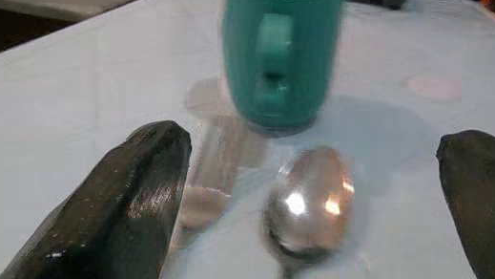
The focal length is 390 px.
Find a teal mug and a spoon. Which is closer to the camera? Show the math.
Teal mug: pixel (283, 10), depth ≈ 20.5 cm
Spoon: pixel (307, 211), depth ≈ 18.0 cm
Depths: 18.0 < 20.5
Answer: spoon
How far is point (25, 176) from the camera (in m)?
0.209
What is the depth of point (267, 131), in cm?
26.1
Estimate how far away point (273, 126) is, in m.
0.247
